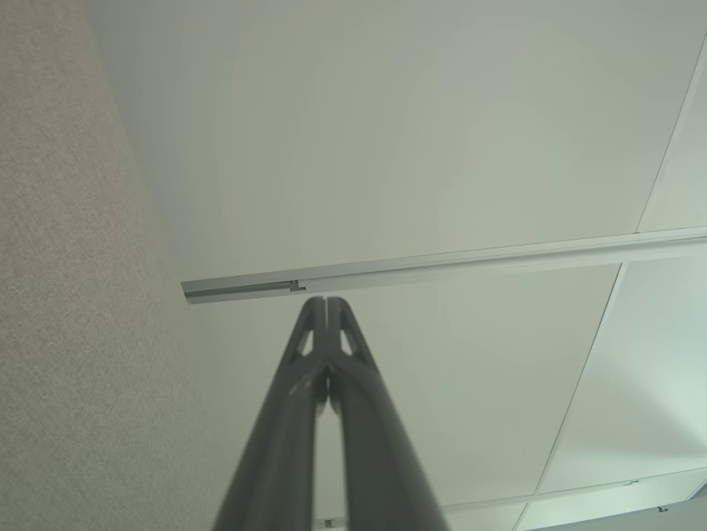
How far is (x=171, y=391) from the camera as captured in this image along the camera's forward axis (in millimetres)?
344

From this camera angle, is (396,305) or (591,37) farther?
(396,305)

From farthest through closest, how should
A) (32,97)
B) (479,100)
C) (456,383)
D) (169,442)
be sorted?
(456,383) > (479,100) > (169,442) > (32,97)

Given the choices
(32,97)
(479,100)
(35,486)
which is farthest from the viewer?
(479,100)

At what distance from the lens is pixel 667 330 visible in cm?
102.3

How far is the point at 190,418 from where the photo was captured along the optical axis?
1.255ft

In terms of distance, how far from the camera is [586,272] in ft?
2.993

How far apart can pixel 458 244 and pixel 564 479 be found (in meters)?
1.080

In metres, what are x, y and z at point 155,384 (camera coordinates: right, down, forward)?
(-0.181, 0.109, 0.312)

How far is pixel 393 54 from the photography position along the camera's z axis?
636 mm

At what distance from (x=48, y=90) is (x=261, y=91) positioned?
1.424ft

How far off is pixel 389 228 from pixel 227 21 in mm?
469

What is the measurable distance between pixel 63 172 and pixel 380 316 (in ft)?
2.384

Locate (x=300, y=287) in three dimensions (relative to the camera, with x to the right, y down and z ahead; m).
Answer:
(-0.123, 0.052, 0.819)

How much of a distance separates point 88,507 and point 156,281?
8.10 inches

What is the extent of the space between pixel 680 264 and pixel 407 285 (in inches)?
27.53

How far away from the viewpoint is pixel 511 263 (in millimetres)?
856

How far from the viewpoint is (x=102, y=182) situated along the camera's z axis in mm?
281

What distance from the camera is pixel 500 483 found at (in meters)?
1.296

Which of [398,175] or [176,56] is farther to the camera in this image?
[398,175]

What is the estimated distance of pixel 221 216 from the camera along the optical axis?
27.56 inches

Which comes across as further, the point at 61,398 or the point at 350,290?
the point at 350,290

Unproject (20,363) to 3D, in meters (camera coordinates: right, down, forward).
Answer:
(-0.174, 0.051, 0.171)
